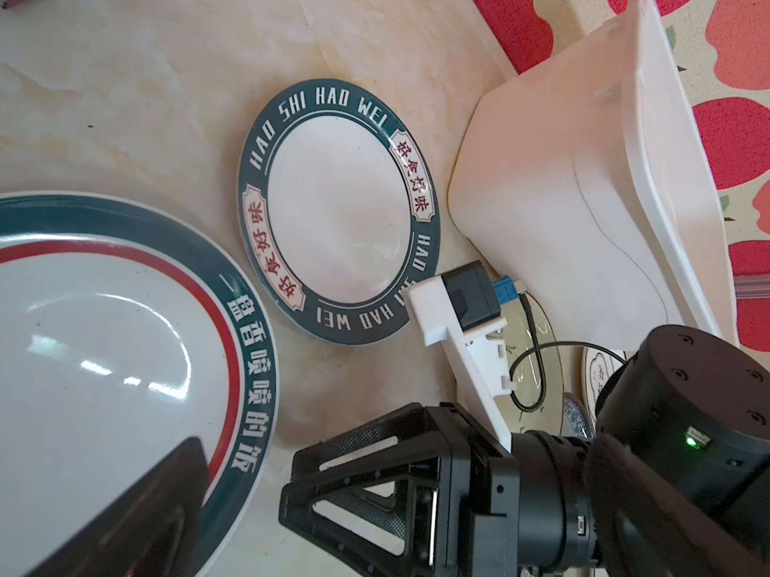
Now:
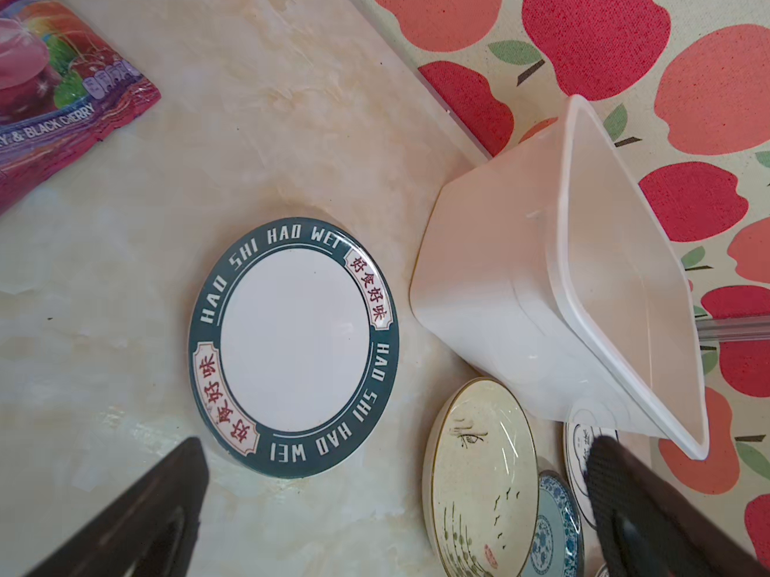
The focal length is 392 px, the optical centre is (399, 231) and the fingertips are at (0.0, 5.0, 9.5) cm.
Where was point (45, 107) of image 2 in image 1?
out of view
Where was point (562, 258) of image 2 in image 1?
[639, 127]
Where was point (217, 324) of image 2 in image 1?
[264, 173]
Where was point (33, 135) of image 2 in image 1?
out of view
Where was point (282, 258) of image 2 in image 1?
[328, 124]
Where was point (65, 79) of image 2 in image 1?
out of view
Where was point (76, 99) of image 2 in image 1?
out of view
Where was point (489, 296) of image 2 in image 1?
[542, 184]
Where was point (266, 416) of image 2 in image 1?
[311, 279]
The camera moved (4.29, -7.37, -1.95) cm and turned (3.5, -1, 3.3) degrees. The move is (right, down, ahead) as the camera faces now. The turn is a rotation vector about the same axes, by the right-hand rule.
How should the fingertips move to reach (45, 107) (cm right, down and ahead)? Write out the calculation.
In image 1: out of view, so can't triangulate
Estimated depth ≈ 21.6 cm
Right of the camera ≈ -19.6 cm
Down from the camera ≈ -6.4 cm
Offset = (right, down, depth) - fingertips = (-19.6, -6.4, 21.6) - (0.0, 5.0, 9.5) = (-19.6, -11.4, 12.1) cm
Is that point where the fingertips would close? no
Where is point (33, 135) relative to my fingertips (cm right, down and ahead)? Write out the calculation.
In image 1: out of view, so can't triangulate
Estimated depth ≈ 20.8 cm
Right of the camera ≈ -19.5 cm
Down from the camera ≈ -4.8 cm
Offset = (right, down, depth) - fingertips = (-19.5, -4.8, 20.8) - (0.0, 5.0, 9.5) = (-19.5, -9.8, 11.3) cm
Is that point where the fingertips would close? no
